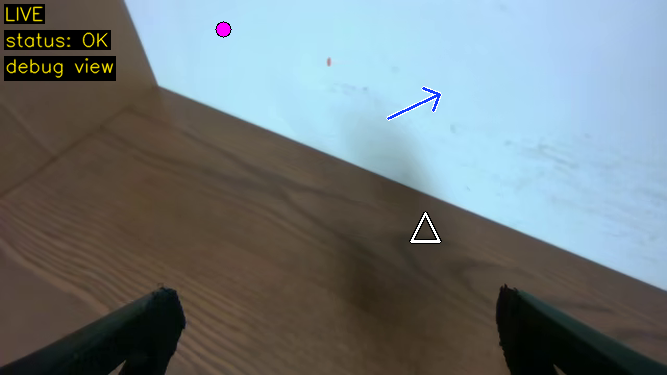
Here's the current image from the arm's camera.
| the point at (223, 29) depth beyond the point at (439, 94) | 0.072 m |
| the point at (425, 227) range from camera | 0.491 m |
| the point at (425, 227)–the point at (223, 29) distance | 0.401 m |
